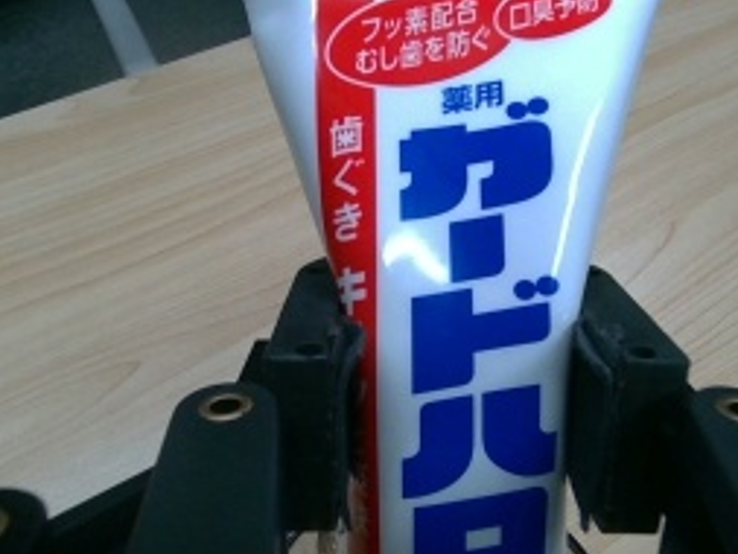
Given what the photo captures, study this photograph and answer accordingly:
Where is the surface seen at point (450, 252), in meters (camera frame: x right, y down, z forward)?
(0.011, -0.003, 0.081)

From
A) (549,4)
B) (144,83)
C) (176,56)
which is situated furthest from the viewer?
(176,56)

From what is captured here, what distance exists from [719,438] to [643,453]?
1.3 cm

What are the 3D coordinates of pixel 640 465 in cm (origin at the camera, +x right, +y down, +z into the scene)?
(3.4, 2.3, 7.7)

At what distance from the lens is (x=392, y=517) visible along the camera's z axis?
0.283ft

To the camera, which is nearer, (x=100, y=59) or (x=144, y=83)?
(x=144, y=83)

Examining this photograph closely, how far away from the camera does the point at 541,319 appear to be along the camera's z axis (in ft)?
0.274

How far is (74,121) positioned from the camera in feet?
1.114

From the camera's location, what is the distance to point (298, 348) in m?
0.077

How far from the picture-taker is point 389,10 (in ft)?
0.244

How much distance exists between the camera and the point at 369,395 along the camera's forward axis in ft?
0.278

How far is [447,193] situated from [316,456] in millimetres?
36

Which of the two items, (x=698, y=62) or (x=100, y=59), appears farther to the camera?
(x=100, y=59)

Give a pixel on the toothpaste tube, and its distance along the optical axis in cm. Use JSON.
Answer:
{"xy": [468, 214], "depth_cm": 8.0}

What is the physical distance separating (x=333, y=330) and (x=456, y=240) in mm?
19

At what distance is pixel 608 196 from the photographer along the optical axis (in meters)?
0.315

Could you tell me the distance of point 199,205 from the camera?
30.9 cm

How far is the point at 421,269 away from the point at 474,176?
14 mm
